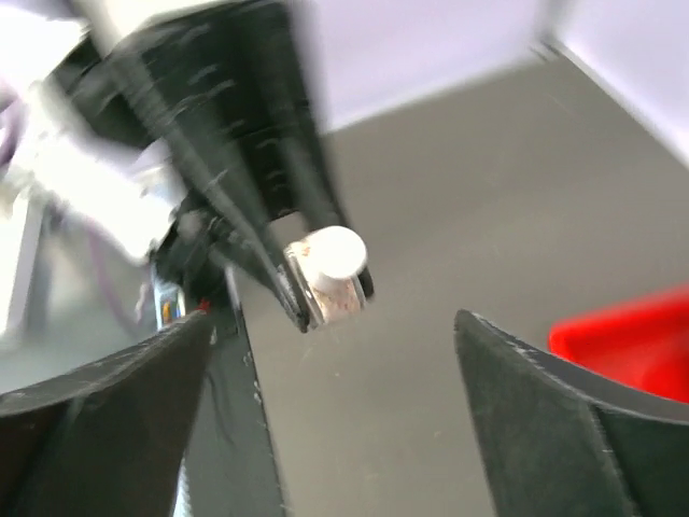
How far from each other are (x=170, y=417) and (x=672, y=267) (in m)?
0.649

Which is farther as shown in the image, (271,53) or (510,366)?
(271,53)

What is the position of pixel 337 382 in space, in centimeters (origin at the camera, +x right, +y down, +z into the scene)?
(-0.9, 15.7, 54.8)

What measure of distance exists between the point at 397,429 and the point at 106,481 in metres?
0.466

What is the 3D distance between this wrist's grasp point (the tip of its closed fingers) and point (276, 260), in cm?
3.6

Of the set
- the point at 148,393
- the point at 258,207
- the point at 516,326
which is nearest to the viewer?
the point at 148,393

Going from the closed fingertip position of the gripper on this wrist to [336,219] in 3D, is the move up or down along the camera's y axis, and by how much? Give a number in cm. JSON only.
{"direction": "up", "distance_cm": 3.8}

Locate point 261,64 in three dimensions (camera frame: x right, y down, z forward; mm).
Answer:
(-33, -79, 168)

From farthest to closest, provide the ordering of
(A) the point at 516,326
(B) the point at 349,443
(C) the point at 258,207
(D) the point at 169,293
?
(D) the point at 169,293 > (A) the point at 516,326 > (B) the point at 349,443 > (C) the point at 258,207

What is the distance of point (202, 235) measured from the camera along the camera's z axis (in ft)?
0.686

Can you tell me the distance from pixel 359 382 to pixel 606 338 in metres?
0.309

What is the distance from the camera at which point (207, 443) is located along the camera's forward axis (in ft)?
1.743

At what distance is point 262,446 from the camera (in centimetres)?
51.9

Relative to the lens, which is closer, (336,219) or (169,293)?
(336,219)

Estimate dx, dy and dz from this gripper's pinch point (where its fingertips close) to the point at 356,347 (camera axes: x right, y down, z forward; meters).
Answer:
(0.020, 0.095, 0.420)

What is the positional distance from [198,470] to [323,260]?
18.77 inches

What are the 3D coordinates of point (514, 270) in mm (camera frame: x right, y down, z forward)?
(236, 12, 586)

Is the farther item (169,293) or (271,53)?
(169,293)

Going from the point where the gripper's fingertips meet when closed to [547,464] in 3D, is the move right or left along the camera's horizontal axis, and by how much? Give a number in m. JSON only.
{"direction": "right", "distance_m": 0.045}

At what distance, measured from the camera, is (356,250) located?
164 mm

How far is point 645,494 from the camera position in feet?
0.201

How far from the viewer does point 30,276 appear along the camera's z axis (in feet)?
2.388

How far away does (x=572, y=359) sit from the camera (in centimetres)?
50.7

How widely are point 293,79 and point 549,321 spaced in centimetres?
49.0

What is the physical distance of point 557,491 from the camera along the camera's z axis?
3.20 inches

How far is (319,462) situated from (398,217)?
370mm

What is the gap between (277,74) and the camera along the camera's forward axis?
0.170 meters
